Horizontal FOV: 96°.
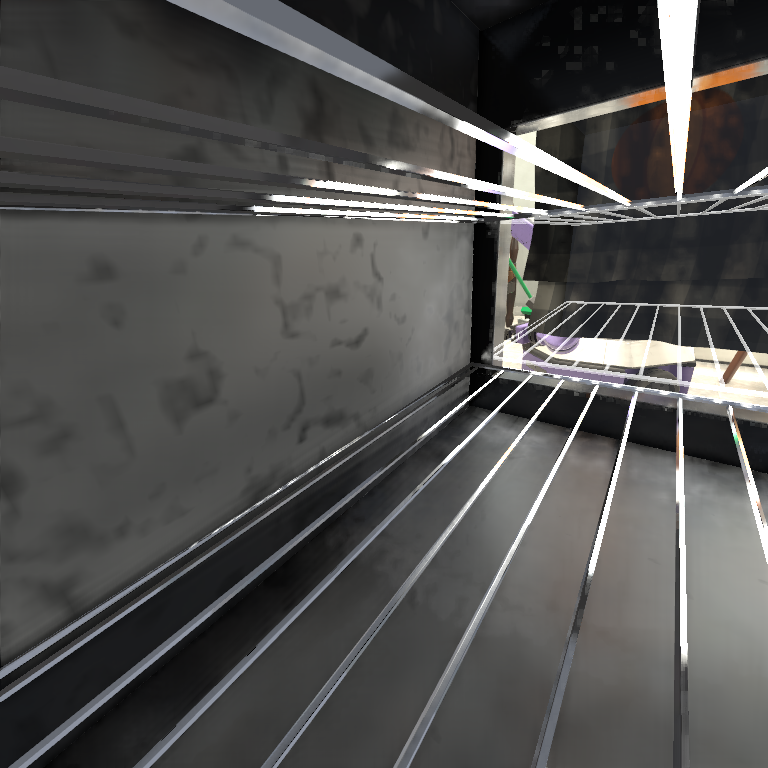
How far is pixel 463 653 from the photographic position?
0.458 ft

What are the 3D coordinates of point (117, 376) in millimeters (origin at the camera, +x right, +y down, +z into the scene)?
(-128, -4, 165)

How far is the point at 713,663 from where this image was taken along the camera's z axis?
19.1cm

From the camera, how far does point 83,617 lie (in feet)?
0.54

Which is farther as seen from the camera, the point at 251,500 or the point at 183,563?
the point at 251,500

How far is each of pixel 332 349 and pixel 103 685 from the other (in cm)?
23.7

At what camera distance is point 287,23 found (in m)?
0.04

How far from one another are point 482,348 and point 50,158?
1.491 feet

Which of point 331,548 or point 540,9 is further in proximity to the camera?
point 540,9

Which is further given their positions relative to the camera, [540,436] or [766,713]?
[540,436]

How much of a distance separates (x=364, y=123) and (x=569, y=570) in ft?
1.19

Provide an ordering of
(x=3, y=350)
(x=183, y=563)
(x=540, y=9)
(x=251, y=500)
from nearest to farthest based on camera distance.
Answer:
(x=3, y=350)
(x=183, y=563)
(x=251, y=500)
(x=540, y=9)

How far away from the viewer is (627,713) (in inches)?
6.84

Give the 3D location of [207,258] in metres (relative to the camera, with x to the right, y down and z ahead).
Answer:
(-0.097, -0.069, 0.188)

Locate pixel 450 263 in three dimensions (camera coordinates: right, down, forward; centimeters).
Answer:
(7.7, -13.9, 39.6)

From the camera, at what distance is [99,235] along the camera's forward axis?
0.15 m

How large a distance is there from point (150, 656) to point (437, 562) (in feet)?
0.60

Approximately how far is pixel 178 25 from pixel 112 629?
303mm

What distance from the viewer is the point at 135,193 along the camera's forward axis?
114 mm

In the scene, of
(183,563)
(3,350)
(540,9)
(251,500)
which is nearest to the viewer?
(3,350)

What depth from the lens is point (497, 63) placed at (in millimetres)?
362

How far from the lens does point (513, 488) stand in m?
0.34

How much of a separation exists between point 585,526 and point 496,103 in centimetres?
43.6
